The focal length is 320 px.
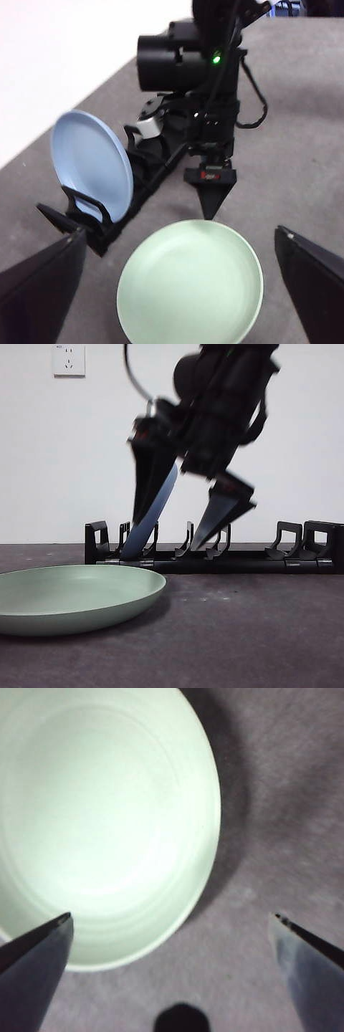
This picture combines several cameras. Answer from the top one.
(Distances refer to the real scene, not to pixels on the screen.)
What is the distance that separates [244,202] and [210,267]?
12.4 cm

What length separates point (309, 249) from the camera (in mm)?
106

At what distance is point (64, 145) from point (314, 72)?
21.60 inches

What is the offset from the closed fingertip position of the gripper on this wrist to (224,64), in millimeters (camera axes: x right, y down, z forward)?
(52, -147, 228)

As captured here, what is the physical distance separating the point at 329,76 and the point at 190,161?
1.159 ft

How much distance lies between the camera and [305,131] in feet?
1.964

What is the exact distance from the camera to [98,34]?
35.94 inches

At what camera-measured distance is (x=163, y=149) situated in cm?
61.1

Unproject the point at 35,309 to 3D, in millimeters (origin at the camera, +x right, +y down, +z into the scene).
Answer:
(-39, 39, 95)

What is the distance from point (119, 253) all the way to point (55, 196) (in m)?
0.221

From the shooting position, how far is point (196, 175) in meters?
0.454

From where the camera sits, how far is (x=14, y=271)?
9.5cm

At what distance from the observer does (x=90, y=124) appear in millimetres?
527

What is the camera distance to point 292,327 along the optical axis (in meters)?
0.391

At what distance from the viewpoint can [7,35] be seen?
0.733 metres

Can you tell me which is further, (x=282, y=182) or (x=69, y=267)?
(x=282, y=182)

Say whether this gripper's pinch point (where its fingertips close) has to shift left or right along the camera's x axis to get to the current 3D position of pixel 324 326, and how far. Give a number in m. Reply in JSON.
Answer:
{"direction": "right", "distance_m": 0.041}

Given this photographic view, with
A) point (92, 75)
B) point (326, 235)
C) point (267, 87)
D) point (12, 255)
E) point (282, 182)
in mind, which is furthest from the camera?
point (92, 75)

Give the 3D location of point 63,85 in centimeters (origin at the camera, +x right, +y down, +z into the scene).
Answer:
(-28.7, -22.9, 87.3)

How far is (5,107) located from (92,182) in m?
0.352

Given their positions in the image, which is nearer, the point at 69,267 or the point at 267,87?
the point at 69,267

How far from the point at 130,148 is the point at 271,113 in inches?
11.67

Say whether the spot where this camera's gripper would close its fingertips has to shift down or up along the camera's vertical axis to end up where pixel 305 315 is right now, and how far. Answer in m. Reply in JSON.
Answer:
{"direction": "down", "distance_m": 0.018}

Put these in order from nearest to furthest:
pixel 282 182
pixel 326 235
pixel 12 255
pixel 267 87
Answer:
pixel 326 235
pixel 282 182
pixel 12 255
pixel 267 87

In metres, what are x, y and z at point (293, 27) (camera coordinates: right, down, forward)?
(0.325, -0.387, 0.868)

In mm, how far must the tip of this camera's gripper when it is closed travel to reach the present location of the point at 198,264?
372

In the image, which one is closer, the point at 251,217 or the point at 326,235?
the point at 326,235
